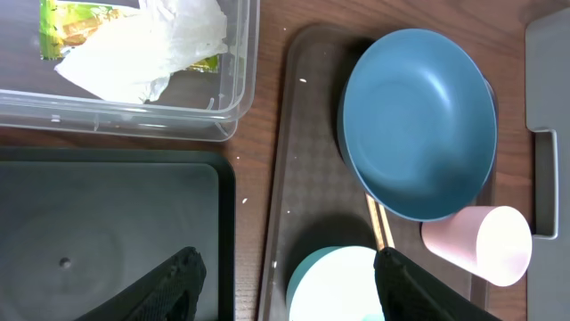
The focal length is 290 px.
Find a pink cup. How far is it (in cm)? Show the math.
Pixel: (482, 239)
Edge pixels: (464, 268), (494, 207)
Size in pixels = √((494 − 464)² + (268 − 207)²) = 68 px
Physical size ≈ 6.7 cm
Depth = focal length × physical size ÷ size in pixels = 290 × 6.7 ÷ 68 = 28.6 cm
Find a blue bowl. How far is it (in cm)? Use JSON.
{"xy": [419, 119], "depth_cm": 35.7}
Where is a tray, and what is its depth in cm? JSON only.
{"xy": [105, 209], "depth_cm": 24.8}
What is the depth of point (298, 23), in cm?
31.5
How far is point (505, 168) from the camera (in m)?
0.408
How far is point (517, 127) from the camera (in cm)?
41.9
